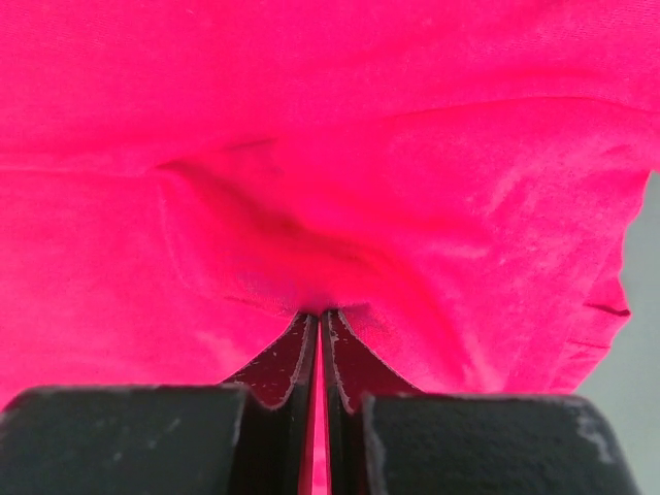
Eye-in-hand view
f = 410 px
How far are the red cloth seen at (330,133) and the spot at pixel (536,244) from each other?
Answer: 10.4 cm.
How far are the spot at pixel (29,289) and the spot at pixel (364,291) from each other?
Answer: 13.1 cm.
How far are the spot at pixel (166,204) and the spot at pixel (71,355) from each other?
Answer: 8.3 cm.
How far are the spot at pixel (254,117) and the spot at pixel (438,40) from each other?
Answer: 6.6 cm.
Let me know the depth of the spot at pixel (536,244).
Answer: 17.7 cm.
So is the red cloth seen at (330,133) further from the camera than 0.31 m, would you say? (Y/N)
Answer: N.
